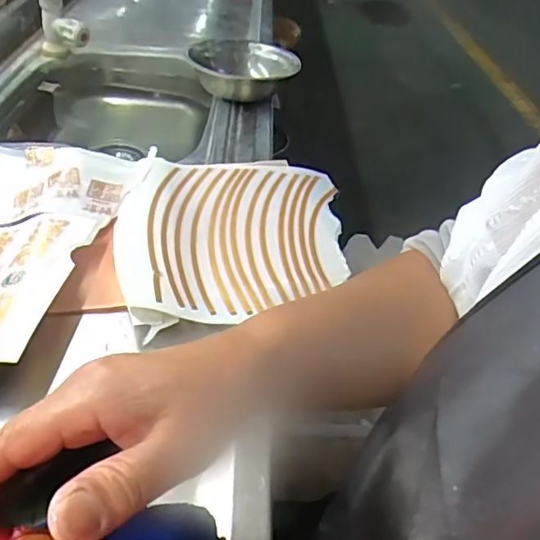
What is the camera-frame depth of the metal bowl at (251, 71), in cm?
82.8
